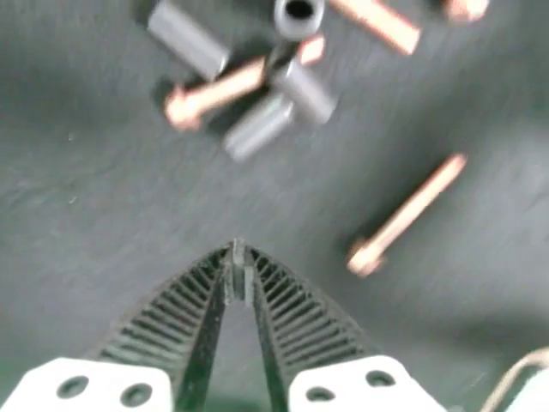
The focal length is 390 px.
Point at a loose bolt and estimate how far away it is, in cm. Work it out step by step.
Location: (407, 215)
Opposite edges: (350, 271), (465, 156)
Apparent size = √((465 − 350)² + (271 − 156)²) = 163 px
Real size ≈ 8.1 cm
Distance = focal length × real size ÷ apparent size = 390 × 8.1 ÷ 163 = 19.4 cm
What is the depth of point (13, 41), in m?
0.166
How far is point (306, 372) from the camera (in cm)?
7.6
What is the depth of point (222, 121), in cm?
17.8
